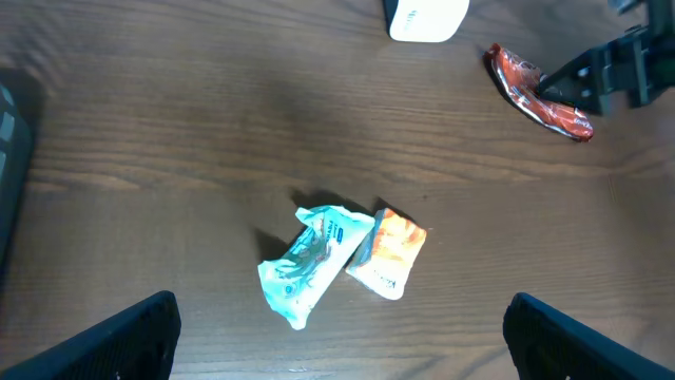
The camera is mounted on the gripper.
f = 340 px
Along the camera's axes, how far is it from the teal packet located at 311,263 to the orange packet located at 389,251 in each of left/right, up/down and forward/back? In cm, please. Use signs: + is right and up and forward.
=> (+7.1, +0.6, +2.2)
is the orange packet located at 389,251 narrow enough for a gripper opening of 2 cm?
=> no
